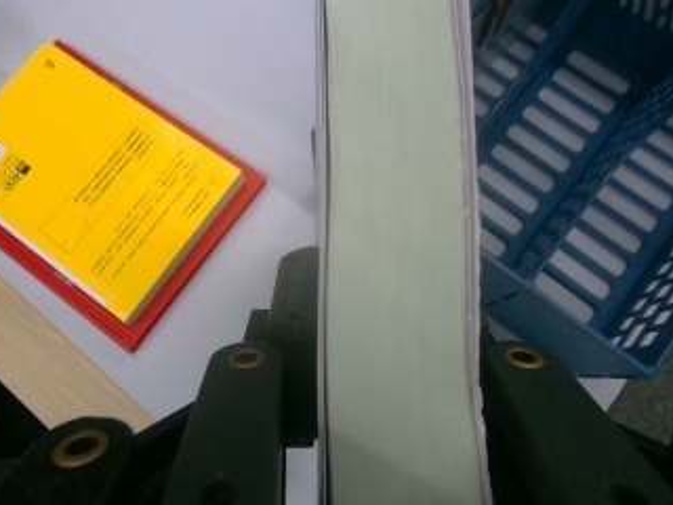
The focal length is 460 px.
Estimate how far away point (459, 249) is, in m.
0.069
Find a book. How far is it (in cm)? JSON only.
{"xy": [104, 194], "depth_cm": 36.2}
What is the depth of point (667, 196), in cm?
37.1
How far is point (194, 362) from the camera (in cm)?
35.5
